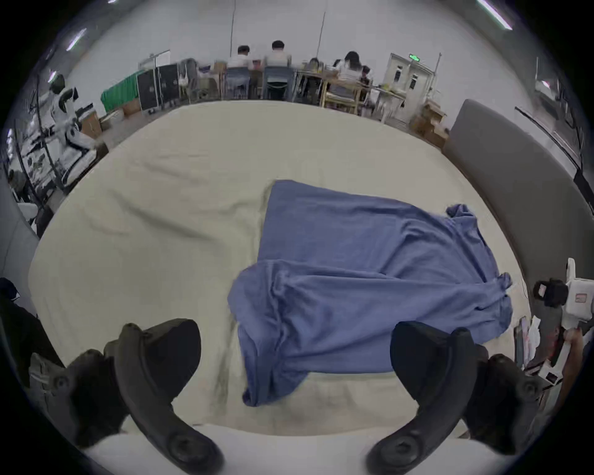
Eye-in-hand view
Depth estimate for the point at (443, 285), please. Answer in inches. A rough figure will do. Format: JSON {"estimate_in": 9}
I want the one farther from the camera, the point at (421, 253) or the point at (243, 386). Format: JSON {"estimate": "point at (421, 253)"}
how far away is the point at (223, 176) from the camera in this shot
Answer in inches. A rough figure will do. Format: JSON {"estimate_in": 14}
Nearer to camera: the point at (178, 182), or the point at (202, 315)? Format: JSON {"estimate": "point at (202, 315)"}
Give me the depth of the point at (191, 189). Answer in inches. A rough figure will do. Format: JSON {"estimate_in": 13}
